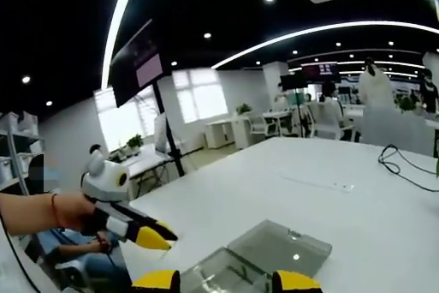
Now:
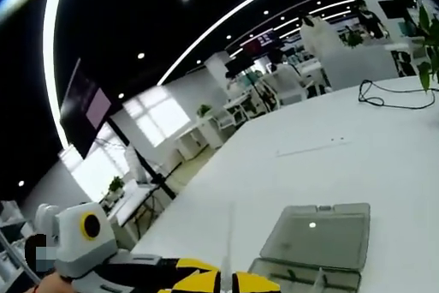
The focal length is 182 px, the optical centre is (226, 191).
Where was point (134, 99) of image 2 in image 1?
[185, 72]
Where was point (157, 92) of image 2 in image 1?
[208, 74]
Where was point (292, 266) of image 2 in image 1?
[247, 265]
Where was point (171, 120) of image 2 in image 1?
[210, 105]
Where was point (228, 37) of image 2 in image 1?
[294, 52]
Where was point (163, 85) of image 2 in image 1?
[216, 70]
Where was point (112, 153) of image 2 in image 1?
[143, 112]
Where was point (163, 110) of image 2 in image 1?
[206, 93]
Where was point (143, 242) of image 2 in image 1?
[139, 201]
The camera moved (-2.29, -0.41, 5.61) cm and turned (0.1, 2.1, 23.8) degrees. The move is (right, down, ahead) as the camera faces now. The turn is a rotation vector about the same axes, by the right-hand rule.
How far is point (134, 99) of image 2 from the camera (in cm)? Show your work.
In image 1: (185, 72)
Lens distortion: too large to triangulate
Depth by eye ~ 445.2 cm
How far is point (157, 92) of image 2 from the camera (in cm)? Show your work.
In image 1: (208, 74)
Lens distortion: too large to triangulate
Depth by eye ~ 486.9 cm
